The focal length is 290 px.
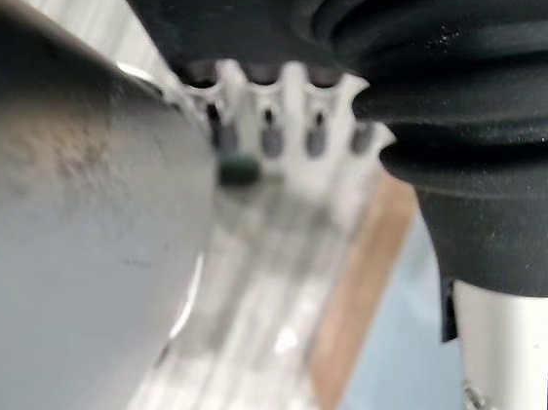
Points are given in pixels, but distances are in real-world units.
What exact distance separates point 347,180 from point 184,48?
53.8 centimetres

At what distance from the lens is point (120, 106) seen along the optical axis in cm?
11.6

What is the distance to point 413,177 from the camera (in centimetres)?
7.2

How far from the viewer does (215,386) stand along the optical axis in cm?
58.8

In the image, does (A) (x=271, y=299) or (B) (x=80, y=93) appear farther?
(A) (x=271, y=299)

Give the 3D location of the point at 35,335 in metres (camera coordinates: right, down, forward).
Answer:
(-0.071, 0.039, 0.087)

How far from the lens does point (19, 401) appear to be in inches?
3.34

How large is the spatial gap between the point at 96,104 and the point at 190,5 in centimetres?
5.2

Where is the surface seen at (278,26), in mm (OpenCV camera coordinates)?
(1, -45, 76)

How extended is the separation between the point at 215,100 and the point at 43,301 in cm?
9.4

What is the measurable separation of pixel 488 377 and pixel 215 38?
12.5cm

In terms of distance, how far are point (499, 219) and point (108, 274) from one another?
0.416ft

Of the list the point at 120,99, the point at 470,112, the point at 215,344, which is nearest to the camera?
the point at 470,112

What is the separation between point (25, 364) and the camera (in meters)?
0.085

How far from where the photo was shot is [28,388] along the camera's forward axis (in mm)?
88

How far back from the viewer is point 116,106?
11.4 cm

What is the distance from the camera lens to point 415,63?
5.6cm

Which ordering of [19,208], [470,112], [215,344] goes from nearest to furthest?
[470,112], [19,208], [215,344]

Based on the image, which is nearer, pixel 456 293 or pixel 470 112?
pixel 470 112

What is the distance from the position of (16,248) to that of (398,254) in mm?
461

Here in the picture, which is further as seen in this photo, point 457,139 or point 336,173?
point 336,173

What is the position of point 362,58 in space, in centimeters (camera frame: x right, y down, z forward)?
(1.9, -3.1, 6.4)

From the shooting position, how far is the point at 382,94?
0.064m
